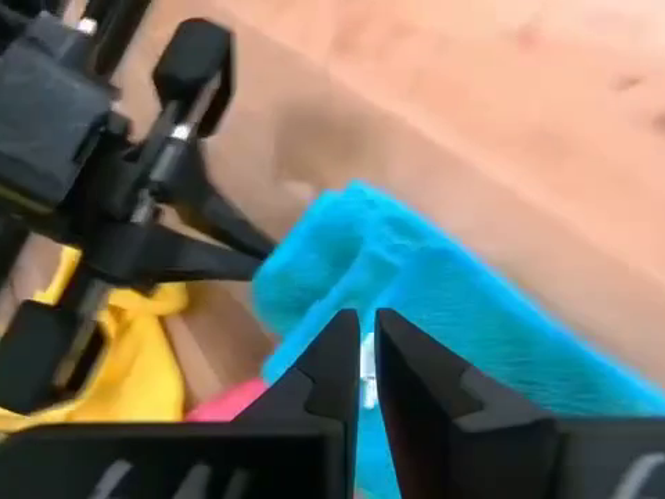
Query: Depth reading at the teal towel at pixel x=485, y=333 in millimeters?
Result: 154
Query: What depth does the camera see point x=417, y=136 at in millimeters?
Result: 213
Query: Is point x=214, y=100 less than 310 mm out from the lens?
Result: Yes
Query: Could you estimate how far point x=191, y=349 is from the camera in millimeters?
Result: 276
Query: I'm trying to tell which is farther from the camera, point x=538, y=361 or point x=162, y=337.
Result: point x=162, y=337
Query: Has point x=542, y=126 got more than 330 mm of space between it and the camera?
Result: No
Query: What's the depth of point x=338, y=228 in this frame in millimeters?
Result: 185
